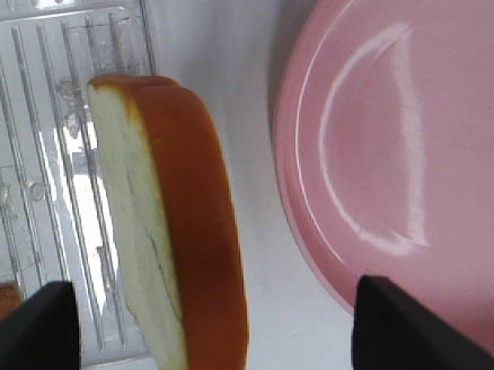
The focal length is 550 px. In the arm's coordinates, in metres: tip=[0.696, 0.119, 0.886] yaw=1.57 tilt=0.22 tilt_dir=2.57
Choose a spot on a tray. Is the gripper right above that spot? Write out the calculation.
Tray: at (21, 26)
Spot straight below the gripper: (204, 284)
Offset right in the image ≈ -0.068 m
Offset up in the image ≈ 0.070 m
Image right, in the arm's axes = (cos(yaw), sin(yaw)) = (cos(1.57), sin(1.57)) = (0.001, 1.000)
Image up, in the arm's axes = (-sin(yaw), cos(yaw)) = (-1.000, 0.001)
Move = offset right · image right + offset up · image up = -0.068 · (0.001, 1.000) + 0.070 · (-1.000, 0.001) = (-0.070, -0.068) m
Target = tip + move = (0.696, 0.119) + (-0.070, -0.068) = (0.626, 0.051) m
Length of the move = √((-0.070)² + (-0.068)²) = 0.098 m
Lined up (within 0.02 m)? 0.098 ≥ 0.02, so no
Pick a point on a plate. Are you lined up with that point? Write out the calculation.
Plate: at (425, 120)
Spot straight below the gripper: (204, 284)
Offset right in the image ≈ 0.126 m
Offset up in the image ≈ 0.030 m
Image right, in the arm's axes = (cos(yaw), sin(yaw)) = (cos(1.57), sin(1.57)) = (0.001, 1.000)
Image up, in the arm's axes = (-sin(yaw), cos(yaw)) = (-1.000, 0.001)
Move = offset right · image right + offset up · image up = 0.126 · (0.001, 1.000) + 0.030 · (-1.000, 0.001) = (-0.030, 0.126) m
Target = tip + move = (0.696, 0.119) + (-0.030, 0.126) = (0.666, 0.245) m
Length of the move = √((-0.030)² + 0.126²) = 0.130 m
Lined up (within 0.02 m)? 0.130 ≥ 0.02, so no
